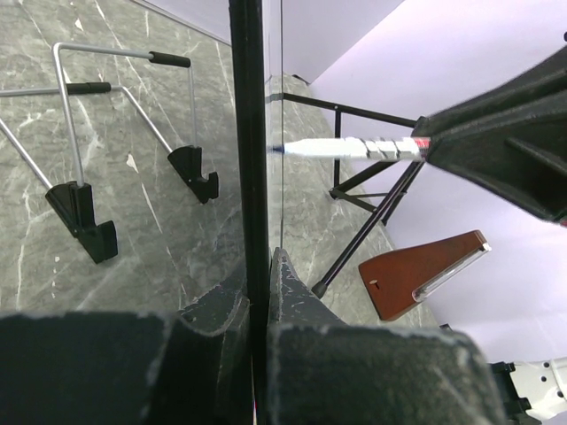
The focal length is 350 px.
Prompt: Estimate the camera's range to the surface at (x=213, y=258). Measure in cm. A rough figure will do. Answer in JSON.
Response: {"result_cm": 39}

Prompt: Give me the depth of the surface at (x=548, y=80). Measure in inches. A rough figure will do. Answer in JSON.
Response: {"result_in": 6}

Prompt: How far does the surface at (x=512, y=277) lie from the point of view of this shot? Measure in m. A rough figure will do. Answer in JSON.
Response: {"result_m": 0.73}

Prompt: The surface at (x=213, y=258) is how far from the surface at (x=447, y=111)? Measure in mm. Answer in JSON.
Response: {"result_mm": 292}

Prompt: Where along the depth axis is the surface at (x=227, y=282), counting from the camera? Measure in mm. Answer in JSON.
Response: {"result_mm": 101}

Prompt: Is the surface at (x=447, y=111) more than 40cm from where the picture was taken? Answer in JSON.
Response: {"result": false}

